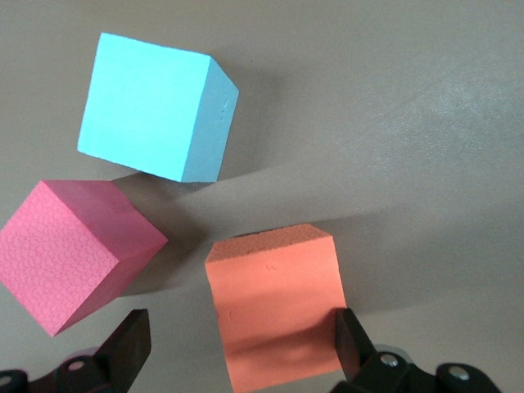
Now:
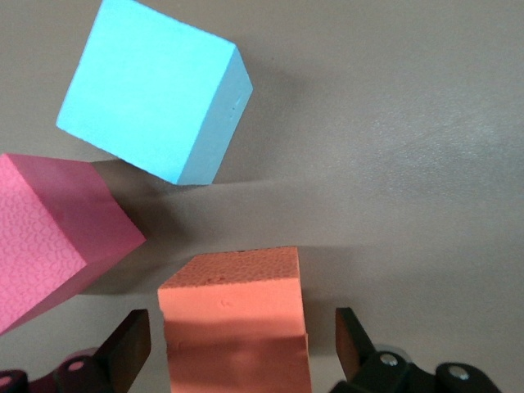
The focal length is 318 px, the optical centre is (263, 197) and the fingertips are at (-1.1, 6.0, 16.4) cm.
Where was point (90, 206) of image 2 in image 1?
[115, 216]
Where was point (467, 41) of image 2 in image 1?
[424, 11]
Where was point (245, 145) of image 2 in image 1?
[240, 142]
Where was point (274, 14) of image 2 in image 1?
[246, 22]
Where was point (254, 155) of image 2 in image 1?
[249, 150]
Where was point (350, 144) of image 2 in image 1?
[334, 124]
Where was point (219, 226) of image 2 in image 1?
[229, 217]
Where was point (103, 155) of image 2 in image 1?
[120, 171]
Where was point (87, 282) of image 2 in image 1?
[123, 282]
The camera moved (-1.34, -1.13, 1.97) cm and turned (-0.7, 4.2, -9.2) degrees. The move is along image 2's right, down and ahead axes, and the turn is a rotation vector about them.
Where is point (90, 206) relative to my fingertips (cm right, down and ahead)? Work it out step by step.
Same point in image 1: (115, 216)
Lens distortion: small
Without the rotation = (115, 216) rotated by (0.7, -4.2, 9.2) degrees = (85, 186)
Disparity in y = 186 - 206 = -20 px
Pixels from centre = 186 - 197 = -11 px
Depth = (focal length * move down - pixels from centre * move ahead) / disparity = (318 * (-1.13) - (-11) * 1.97) / (-20) = (-359.34 - (-21.67)) / (-20) = -337.67 / (-20) = 16.9 cm
Right of the camera = (x - centre x) * depth / focal length = (90 - 263) * 16.9 / 318 = -9.2 cm
Down from the camera = (y - centre y) * depth / focal length = (206 - 197) * 16.9 / 318 = 0.5 cm
Offset = (right, down, depth) - fingertips = (-9.2, 0.5, 16.9) - (-1.1, 6.0, 16.4) = (-8.1, -5.5, 0.5) cm
Between the fingers? no
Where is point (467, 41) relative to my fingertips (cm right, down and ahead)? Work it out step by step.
Same point in image 1: (424, 11)
Lens distortion: small
Without the rotation = (424, 11) rotated by (0.7, -4.2, 9.2) degrees = (423, 38)
Disparity in x = 423 - 467 = -44 px
Pixels from centre = 423 - 263 = 160 px
Depth = (focal length * move right - pixels from centre * move ahead) / disparity = (318 * (-1.34) - 160 * 1.97) / (-44) = (-426.12 - 315.2) / (-44) = -741.32 / (-44) = 16.8 cm
Right of the camera ~ 10.9 cm
Down from the camera ~ -8.4 cm
Offset = (right, down, depth) - fingertips = (10.9, -8.4, 16.8) - (-1.1, 6.0, 16.4) = (12.0, -14.4, 0.4) cm
Between the fingers? no
